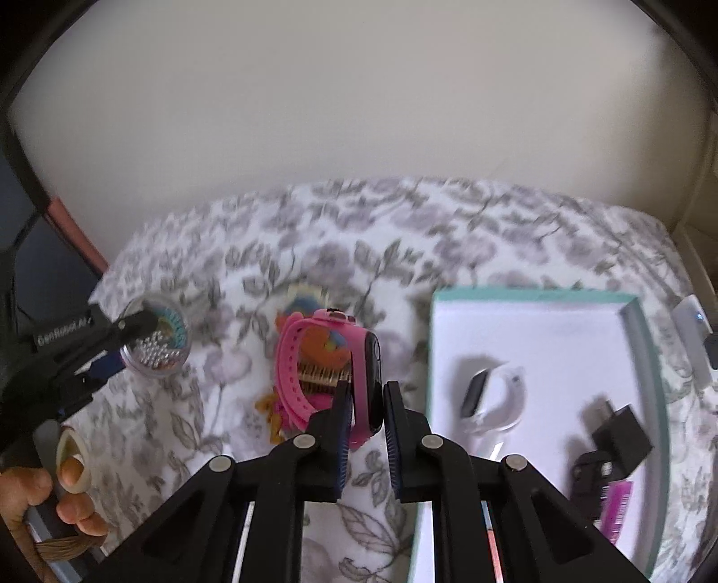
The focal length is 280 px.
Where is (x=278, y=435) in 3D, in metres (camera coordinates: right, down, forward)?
(-0.067, 0.095, 0.197)

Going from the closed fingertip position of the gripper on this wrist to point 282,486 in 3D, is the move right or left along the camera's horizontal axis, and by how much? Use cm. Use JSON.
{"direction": "left", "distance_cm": 2.2}

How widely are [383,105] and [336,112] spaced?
72 mm

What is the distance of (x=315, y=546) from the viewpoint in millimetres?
163

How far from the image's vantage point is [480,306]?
23.8 centimetres

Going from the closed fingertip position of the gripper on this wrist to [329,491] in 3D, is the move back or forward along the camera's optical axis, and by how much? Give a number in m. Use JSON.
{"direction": "back", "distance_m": 0.065}

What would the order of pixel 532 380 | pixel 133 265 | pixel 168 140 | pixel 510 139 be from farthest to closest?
1. pixel 133 265
2. pixel 168 140
3. pixel 510 139
4. pixel 532 380

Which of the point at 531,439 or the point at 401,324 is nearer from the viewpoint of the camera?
the point at 531,439

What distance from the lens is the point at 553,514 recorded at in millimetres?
44

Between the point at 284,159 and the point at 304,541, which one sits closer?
the point at 304,541

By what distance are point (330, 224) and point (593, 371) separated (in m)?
0.356

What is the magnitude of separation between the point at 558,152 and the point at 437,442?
17.35 inches

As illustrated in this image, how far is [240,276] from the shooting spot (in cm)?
34.4

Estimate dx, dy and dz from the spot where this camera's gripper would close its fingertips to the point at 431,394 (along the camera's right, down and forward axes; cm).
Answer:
(4.8, 2.1, 6.2)

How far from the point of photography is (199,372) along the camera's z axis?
0.900 ft

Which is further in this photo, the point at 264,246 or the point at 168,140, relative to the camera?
the point at 168,140

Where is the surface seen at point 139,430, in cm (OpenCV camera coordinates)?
(-28.9, 14.8, 24.4)

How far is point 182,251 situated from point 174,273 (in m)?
0.058

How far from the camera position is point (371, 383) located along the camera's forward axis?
0.110m

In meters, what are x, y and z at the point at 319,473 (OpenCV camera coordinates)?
(-0.013, 0.045, 0.069)

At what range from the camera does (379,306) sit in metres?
0.273

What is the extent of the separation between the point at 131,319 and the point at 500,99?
475 mm

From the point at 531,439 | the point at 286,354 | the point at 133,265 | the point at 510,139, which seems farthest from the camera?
the point at 133,265

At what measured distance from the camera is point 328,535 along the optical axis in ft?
0.549

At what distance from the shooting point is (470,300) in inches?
9.25

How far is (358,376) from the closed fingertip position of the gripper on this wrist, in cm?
2.1

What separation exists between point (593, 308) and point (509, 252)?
0.379ft
